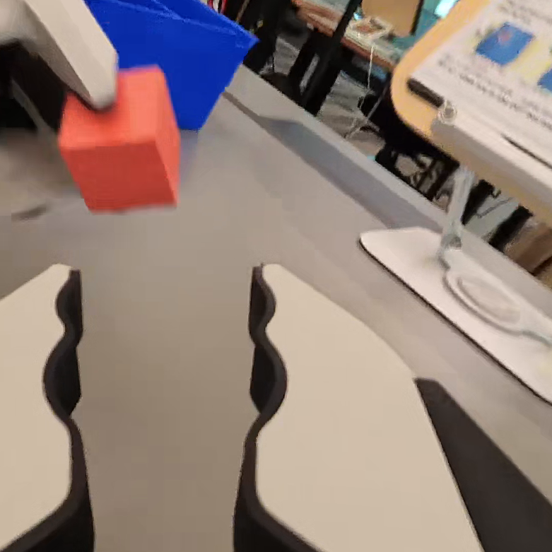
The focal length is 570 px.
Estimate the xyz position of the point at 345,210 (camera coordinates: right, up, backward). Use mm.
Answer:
(64, 65, -620)

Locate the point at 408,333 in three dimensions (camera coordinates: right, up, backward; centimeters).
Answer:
(9.5, -4.6, -45.9)

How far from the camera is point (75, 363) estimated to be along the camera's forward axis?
0.097m

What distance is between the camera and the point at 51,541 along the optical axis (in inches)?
2.47

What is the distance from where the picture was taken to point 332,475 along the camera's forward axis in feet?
0.252

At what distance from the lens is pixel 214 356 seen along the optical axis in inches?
12.48

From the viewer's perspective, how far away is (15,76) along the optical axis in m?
0.193

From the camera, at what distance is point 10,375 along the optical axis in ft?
0.278

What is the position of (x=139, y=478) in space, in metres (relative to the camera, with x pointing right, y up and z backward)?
(-0.058, -0.085, -0.225)

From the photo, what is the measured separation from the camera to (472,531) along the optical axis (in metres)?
0.073

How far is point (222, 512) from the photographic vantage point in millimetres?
235

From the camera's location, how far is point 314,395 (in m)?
0.091
